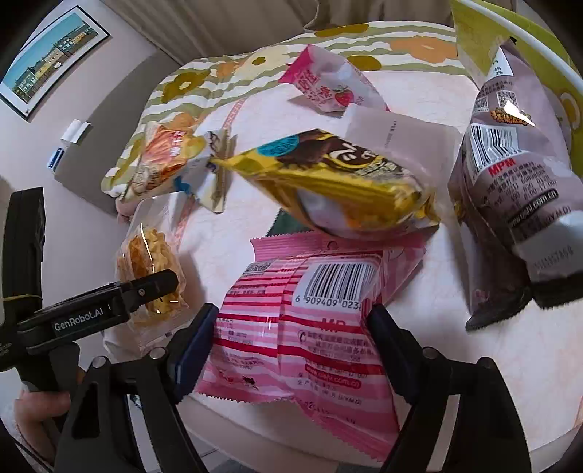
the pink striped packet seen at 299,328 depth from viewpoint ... 85 mm
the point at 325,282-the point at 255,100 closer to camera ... the point at 325,282
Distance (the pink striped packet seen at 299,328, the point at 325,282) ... 22 mm
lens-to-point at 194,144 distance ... 187 mm
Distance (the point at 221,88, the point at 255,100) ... 752 mm
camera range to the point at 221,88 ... 777 mm
